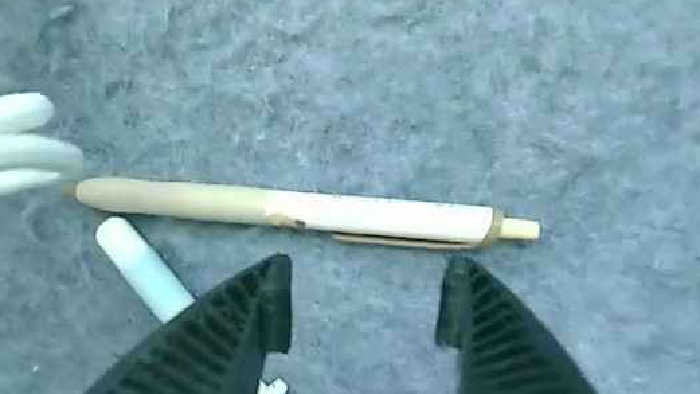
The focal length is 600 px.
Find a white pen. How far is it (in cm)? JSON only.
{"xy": [159, 289], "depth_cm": 19.0}
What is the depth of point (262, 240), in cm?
19.0
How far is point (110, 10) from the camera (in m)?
0.186
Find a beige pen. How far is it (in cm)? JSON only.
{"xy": [294, 215], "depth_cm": 17.8}
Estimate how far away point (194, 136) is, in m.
0.188
